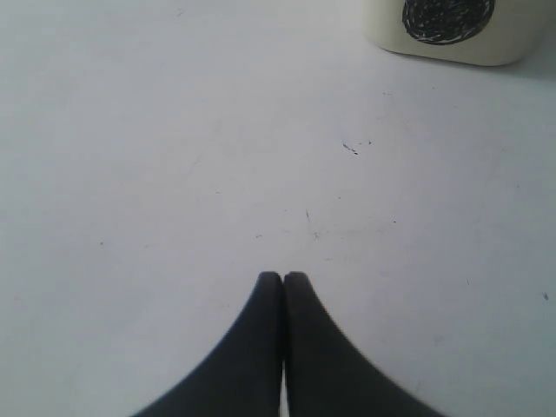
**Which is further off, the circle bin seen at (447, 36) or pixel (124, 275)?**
circle bin seen at (447, 36)

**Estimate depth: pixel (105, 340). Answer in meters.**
0.215

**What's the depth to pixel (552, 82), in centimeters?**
37.3

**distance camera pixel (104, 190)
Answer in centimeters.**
28.2

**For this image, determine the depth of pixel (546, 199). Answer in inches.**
11.1

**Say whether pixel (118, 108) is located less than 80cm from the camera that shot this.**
Yes

